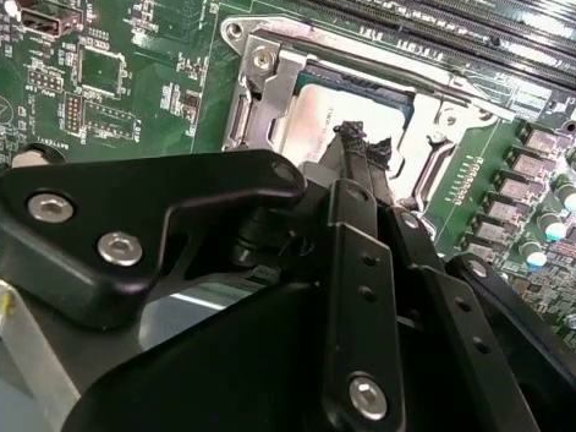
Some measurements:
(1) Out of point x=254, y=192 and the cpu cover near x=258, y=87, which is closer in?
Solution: point x=254, y=192
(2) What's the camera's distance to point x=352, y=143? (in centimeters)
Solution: 15.0 cm
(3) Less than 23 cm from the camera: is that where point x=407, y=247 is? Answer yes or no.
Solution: yes
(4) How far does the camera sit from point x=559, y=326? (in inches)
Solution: 8.6 in
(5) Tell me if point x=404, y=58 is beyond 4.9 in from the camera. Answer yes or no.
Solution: yes
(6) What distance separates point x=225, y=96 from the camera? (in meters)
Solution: 0.180 m
